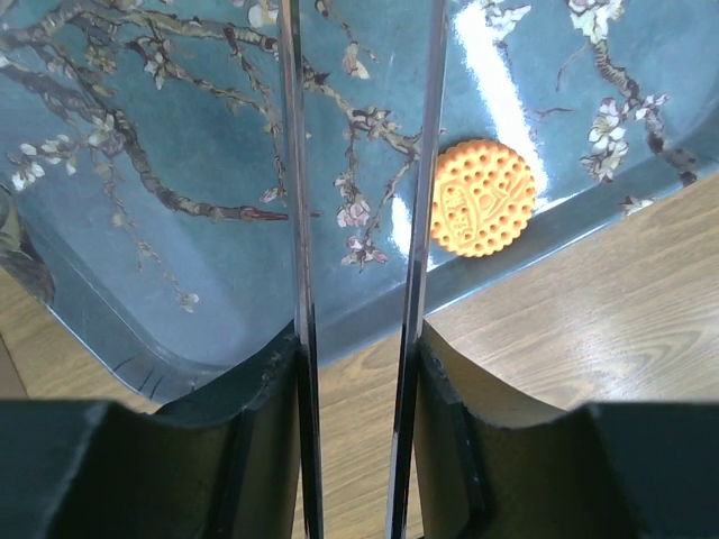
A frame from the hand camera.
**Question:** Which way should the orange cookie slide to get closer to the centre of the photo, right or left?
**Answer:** left

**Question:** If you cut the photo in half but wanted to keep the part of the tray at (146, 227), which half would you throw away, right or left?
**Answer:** right

